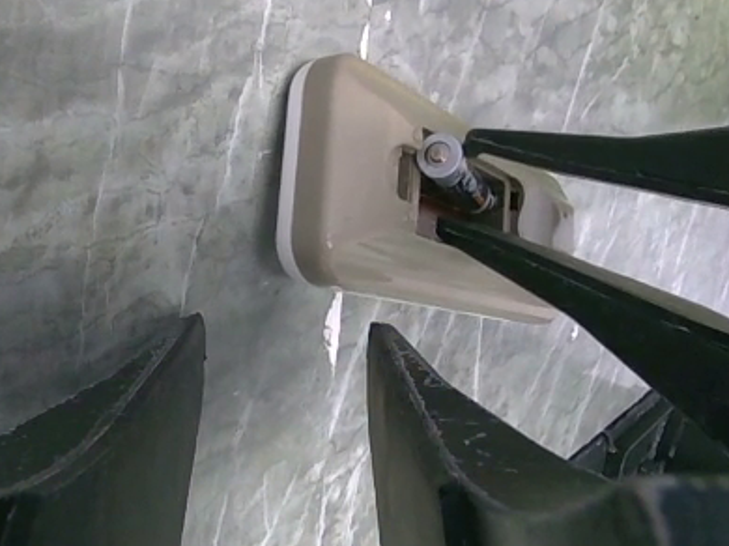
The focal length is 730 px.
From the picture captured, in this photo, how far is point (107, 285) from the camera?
0.132 metres

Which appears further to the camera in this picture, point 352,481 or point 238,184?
point 352,481

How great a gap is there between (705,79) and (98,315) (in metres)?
0.378

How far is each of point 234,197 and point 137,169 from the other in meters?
0.026

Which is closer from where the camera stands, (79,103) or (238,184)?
(79,103)

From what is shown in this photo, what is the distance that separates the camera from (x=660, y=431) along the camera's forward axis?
1.569 feet

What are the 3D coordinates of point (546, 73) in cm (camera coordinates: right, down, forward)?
(6.2, -6.8, 25.2)

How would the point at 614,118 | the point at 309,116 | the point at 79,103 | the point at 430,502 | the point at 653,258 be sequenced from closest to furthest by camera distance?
the point at 430,502, the point at 79,103, the point at 309,116, the point at 614,118, the point at 653,258

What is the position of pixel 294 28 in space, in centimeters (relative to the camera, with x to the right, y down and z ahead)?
(-1.5, -5.2, 15.3)

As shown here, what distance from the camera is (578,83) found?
10.82 inches

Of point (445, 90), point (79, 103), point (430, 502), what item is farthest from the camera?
point (445, 90)

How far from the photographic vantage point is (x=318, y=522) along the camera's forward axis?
0.687 feet

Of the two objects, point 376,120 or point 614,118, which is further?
point 614,118

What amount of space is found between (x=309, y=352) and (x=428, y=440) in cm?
10.0

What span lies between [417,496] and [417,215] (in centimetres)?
9.5

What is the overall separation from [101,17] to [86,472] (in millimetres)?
79

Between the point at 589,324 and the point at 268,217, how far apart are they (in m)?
0.071

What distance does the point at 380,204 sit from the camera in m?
0.156

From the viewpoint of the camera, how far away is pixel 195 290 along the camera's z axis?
0.150 m

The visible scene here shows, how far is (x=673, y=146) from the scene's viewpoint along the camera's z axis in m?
0.137

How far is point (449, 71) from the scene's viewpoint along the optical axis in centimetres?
20.4

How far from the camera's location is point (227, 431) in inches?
6.64

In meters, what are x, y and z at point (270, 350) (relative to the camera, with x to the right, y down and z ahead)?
(-0.023, 0.018, 0.174)
